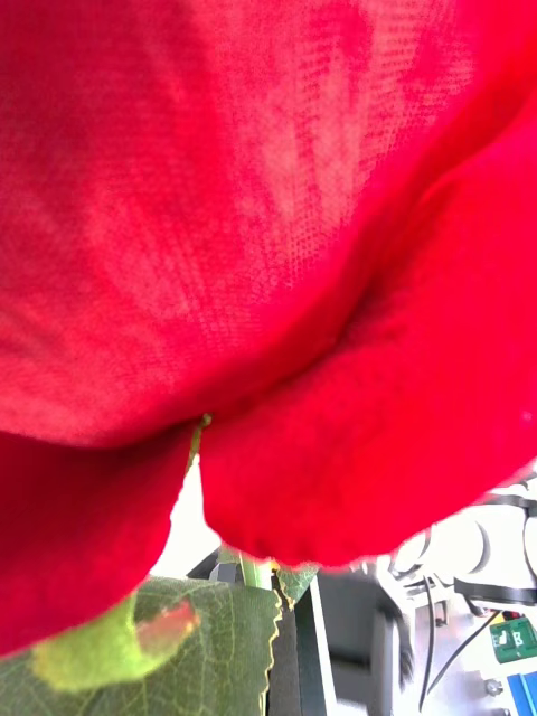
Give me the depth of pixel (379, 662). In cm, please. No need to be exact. About 19 cm.
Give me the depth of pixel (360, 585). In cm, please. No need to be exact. About 22 cm.
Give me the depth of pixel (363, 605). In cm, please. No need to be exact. About 21 cm.
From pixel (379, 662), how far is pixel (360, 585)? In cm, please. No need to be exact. About 3 cm.
